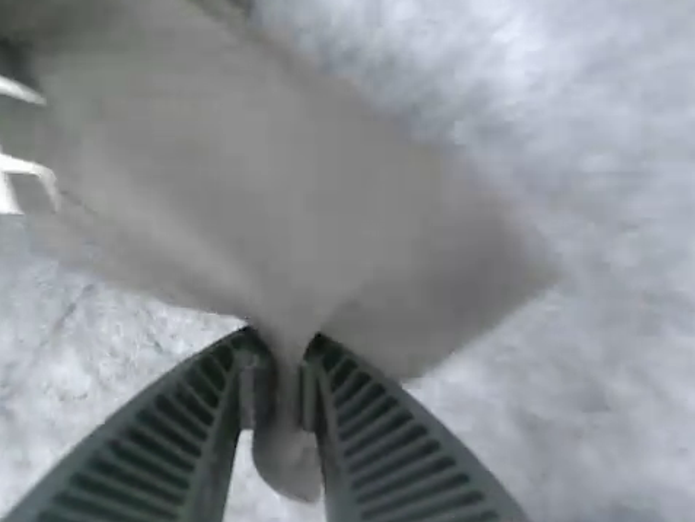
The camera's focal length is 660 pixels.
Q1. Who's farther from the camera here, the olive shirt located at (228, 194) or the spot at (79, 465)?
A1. The olive shirt located at (228, 194)

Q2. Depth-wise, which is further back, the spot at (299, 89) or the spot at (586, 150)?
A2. The spot at (586, 150)

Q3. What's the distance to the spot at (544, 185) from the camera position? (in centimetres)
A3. 21.8 centimetres

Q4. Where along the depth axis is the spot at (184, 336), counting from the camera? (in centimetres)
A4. 20.6 centimetres

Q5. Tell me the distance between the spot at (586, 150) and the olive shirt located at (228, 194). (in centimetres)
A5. 12.6 centimetres

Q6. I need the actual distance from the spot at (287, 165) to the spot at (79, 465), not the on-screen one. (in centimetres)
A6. 9.0 centimetres

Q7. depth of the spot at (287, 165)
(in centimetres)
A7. 15.8 centimetres

